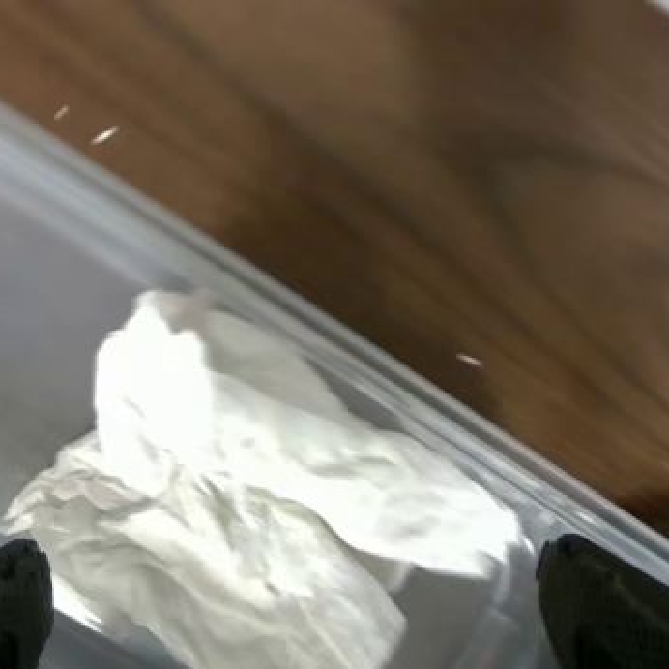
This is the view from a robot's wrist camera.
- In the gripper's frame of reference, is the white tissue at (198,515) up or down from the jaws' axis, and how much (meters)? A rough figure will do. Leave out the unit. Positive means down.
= 0.07
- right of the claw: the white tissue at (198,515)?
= No
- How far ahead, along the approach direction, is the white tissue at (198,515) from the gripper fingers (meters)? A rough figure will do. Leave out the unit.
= 0.10
